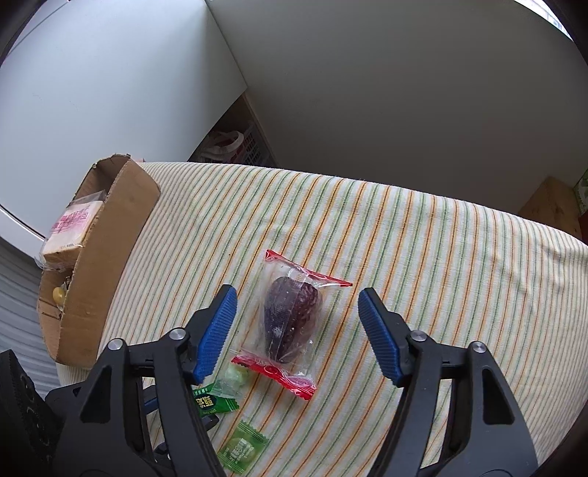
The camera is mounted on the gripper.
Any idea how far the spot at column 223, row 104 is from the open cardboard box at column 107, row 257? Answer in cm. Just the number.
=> 50.7
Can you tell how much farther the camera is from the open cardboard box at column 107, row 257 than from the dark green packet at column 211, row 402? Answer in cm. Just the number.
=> 6.1
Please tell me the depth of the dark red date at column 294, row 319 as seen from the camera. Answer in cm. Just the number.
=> 10.7
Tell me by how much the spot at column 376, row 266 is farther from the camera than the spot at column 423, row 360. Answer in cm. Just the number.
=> 8.0
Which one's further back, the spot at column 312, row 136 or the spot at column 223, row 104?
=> spot at column 312, row 136
